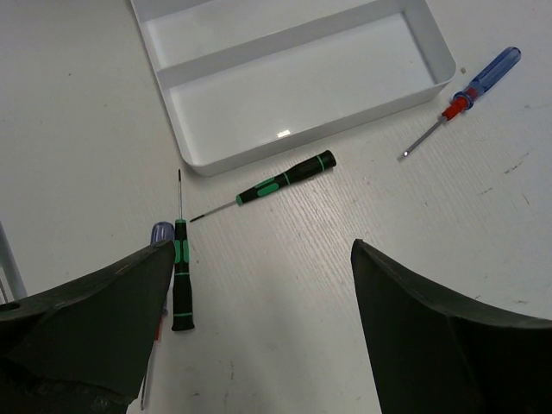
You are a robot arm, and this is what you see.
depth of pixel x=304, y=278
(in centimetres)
31.1 centimetres
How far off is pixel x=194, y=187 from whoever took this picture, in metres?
0.325 metres
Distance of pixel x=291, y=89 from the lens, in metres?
0.339 metres
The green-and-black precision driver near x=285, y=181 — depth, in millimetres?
315 millimetres
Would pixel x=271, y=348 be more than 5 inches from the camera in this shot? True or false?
true
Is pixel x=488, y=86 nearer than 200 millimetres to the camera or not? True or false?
false
